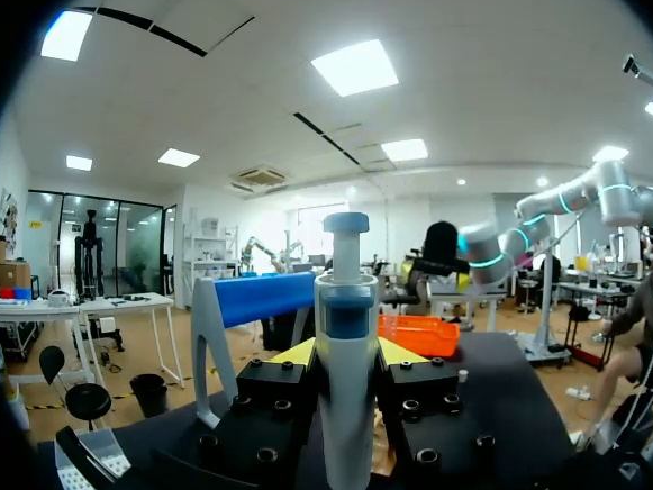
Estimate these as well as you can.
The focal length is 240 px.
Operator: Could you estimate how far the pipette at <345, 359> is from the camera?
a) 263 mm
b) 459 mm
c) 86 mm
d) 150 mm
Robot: c
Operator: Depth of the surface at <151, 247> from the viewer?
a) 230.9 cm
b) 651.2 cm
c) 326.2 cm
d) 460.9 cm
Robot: d
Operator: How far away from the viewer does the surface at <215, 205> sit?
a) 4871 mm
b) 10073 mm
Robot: a
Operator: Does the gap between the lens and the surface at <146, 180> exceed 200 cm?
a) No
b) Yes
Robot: b
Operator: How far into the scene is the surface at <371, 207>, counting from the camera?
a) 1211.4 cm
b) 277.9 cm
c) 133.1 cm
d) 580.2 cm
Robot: d
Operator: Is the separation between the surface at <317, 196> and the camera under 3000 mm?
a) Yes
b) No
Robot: b
